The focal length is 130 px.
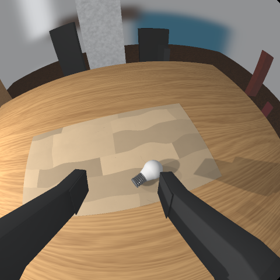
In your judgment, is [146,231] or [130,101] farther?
[130,101]

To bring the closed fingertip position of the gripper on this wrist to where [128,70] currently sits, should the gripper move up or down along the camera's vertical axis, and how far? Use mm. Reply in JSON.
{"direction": "up", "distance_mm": 296}

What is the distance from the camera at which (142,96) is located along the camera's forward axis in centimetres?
31.7

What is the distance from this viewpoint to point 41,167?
199 mm

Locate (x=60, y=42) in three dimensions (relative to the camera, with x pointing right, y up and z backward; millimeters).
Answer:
(-1312, 1656, -1348)

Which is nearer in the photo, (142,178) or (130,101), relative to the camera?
(142,178)

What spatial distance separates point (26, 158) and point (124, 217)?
0.263 metres

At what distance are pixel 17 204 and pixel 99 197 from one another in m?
0.199

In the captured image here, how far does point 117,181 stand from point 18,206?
231 millimetres

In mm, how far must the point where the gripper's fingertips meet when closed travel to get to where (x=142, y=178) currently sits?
81

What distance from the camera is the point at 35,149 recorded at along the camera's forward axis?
22.3 cm

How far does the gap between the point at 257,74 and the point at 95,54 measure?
301.9cm

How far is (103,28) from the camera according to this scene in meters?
1.440

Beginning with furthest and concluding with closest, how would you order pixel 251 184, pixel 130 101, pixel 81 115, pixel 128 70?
1. pixel 128 70
2. pixel 130 101
3. pixel 81 115
4. pixel 251 184

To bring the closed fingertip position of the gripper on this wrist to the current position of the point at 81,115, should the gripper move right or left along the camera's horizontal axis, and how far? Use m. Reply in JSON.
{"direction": "left", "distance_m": 0.129}

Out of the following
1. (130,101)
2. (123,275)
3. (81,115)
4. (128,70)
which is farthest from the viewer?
(128,70)

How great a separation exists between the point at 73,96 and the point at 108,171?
0.906 ft

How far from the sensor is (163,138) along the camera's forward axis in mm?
238

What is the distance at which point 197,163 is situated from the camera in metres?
0.208

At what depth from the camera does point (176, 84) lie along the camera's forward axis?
0.355 m

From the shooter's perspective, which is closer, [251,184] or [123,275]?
[123,275]

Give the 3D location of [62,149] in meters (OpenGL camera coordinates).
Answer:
(-0.160, -0.019, -0.225)

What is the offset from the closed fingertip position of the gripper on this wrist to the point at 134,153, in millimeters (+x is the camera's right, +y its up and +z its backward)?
(5, 10, -125)

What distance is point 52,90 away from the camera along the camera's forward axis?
0.372 m

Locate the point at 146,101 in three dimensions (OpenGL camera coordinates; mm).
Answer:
(18, 98, -305)

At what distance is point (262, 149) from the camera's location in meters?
0.218
